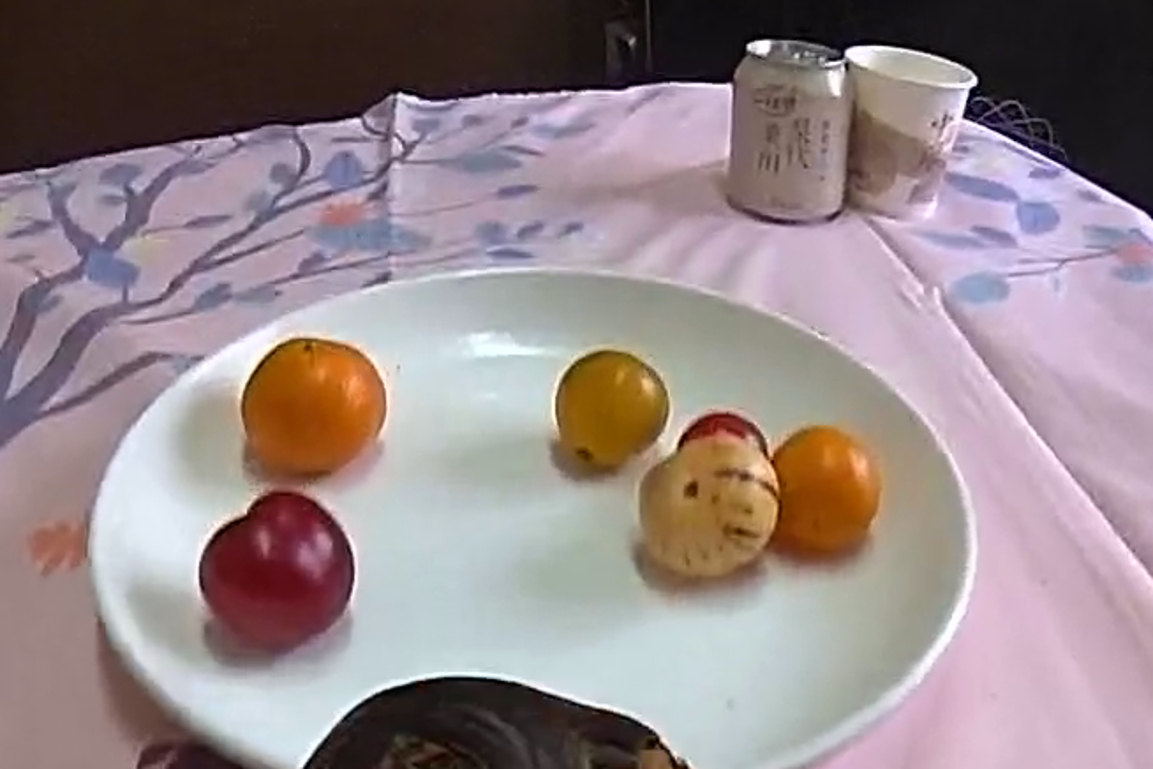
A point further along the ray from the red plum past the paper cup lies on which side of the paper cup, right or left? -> right
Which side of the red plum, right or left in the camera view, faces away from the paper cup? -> left
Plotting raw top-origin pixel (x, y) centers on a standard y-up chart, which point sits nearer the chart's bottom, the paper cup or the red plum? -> the paper cup
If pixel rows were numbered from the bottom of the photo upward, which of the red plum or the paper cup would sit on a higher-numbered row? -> the paper cup
